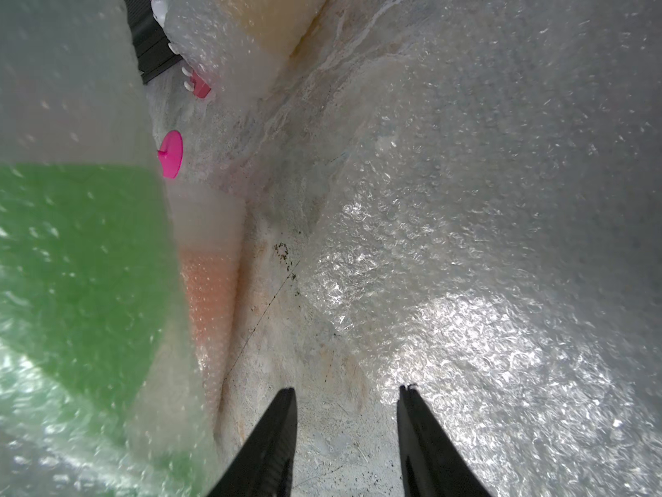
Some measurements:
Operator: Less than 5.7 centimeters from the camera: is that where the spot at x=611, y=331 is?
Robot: Nope
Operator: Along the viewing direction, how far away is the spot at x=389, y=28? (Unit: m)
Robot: The camera is 0.221 meters from the spot at x=389, y=28.
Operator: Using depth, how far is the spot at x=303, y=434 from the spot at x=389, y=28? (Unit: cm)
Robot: Around 32.5 centimeters.
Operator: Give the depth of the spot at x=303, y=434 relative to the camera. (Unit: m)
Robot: About 0.246 meters.
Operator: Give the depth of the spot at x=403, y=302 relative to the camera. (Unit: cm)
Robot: About 20.1 centimeters.
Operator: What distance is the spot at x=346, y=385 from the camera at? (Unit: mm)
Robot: Maybe 224 millimeters.
